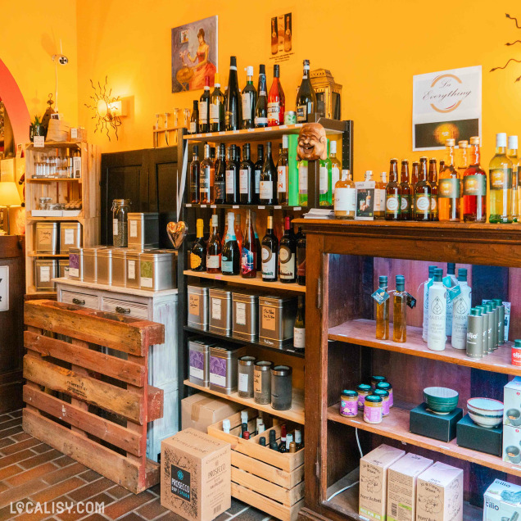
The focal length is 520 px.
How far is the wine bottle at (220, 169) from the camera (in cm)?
284.8
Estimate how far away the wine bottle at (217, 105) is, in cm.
282.0
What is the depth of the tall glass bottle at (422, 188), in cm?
195.2
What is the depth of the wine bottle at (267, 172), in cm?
266.6
